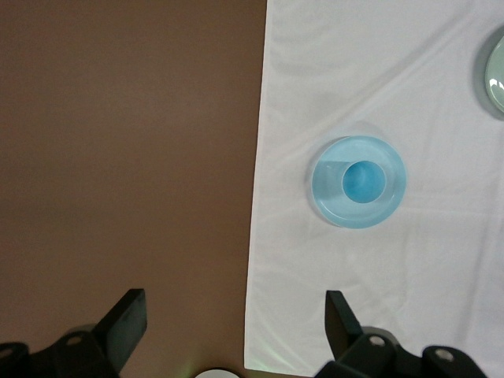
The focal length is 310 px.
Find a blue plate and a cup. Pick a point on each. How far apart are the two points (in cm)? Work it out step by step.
Blue plate: at (324, 168), depth ≈ 60.1 cm
Cup: at (362, 179), depth ≈ 59.4 cm
Difference across the image ≈ 7.6 cm
Depth difference = 60.1 − 59.4 = 0.7 cm
Straight-line distance = √(difference across the image² + depth difference²) = √(7.6² + 0.7²) = 7.6 cm
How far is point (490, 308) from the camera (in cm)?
64.6
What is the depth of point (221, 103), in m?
0.588
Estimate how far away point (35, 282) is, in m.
0.665
